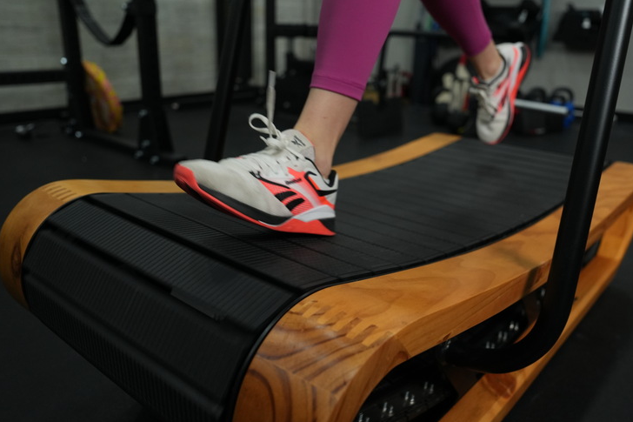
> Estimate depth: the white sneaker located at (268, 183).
The white sneaker located at (268, 183) lies at roughly 38.9 inches from the camera.
